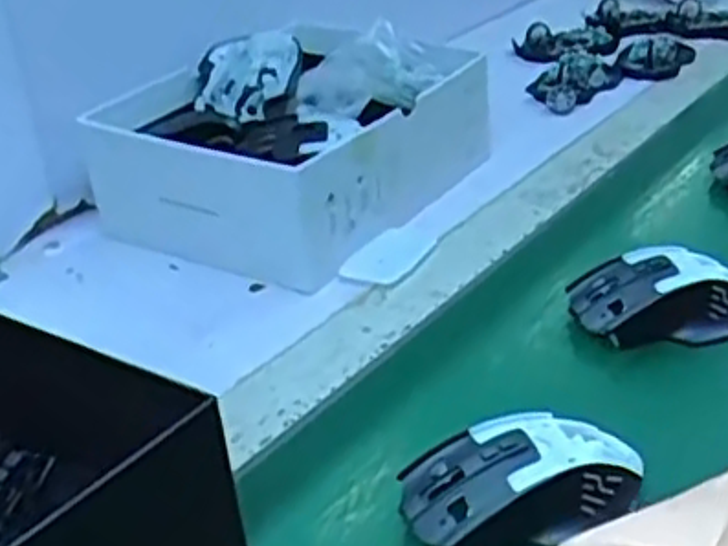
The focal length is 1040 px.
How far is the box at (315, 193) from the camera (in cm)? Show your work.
Opposite edges: (93, 198), (489, 154)
Actual span ~ 29.1 cm
Span in the image = sqrt((489 - 93)**2 + (198 - 154)**2) = 398 px
Depth = focal length * actual span / span in the image = 1040 * 29.1 / 398 = 76.0 cm
